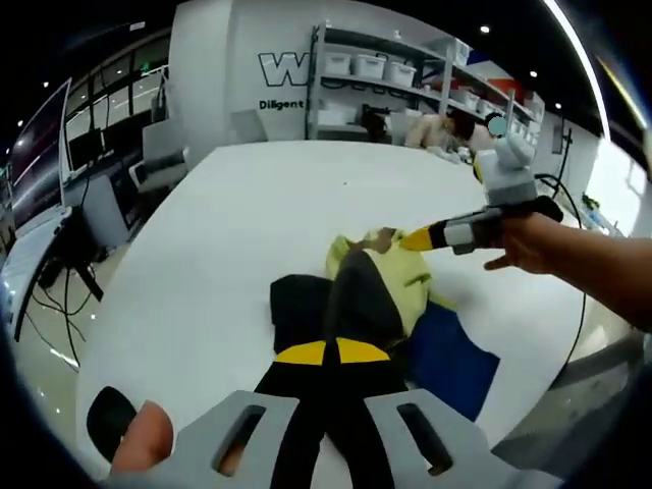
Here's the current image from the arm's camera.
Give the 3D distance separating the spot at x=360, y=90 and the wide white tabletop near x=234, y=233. Around 2688 mm.
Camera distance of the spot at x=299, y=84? 1985 mm from the camera.
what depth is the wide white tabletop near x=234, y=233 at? Roughly 340 mm from the viewpoint.
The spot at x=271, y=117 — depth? It's roughly 2155 mm from the lens.
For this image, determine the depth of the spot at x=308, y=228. About 365 mm from the camera.
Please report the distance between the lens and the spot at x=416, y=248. It's about 243 mm away.
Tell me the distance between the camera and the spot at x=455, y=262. It's 319 mm away.
